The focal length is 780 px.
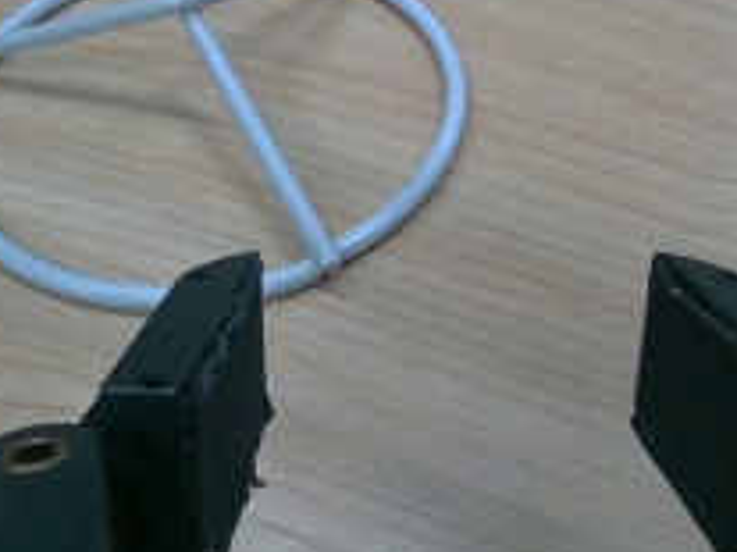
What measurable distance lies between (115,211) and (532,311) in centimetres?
9.9

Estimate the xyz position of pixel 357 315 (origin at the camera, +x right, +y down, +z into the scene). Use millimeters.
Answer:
(-2, 8, 165)

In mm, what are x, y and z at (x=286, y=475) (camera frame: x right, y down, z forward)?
(-15, 37, 145)

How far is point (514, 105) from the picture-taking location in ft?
0.662

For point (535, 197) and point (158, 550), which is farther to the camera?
point (535, 197)

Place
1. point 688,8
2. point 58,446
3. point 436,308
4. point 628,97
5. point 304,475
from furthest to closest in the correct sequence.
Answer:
point 688,8, point 628,97, point 436,308, point 304,475, point 58,446

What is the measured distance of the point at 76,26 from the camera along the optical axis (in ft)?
0.633

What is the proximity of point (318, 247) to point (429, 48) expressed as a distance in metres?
0.082

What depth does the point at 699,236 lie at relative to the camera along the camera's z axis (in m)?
0.176

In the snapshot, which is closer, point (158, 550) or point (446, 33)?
point (158, 550)

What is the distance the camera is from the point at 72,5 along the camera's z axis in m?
0.229

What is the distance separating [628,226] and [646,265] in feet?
0.038

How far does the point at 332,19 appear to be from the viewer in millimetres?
224

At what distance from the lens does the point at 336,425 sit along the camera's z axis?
0.493ft

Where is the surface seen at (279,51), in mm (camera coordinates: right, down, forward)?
(-25, -63, 216)

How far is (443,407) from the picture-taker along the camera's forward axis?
152 mm

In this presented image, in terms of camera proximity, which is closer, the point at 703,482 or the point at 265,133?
the point at 703,482

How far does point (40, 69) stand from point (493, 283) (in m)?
0.138

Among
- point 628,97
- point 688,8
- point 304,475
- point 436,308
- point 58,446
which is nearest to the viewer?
point 58,446

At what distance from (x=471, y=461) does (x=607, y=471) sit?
0.99 inches

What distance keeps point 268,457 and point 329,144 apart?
83mm

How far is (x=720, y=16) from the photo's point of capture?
223 mm

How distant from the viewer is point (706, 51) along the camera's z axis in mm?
214
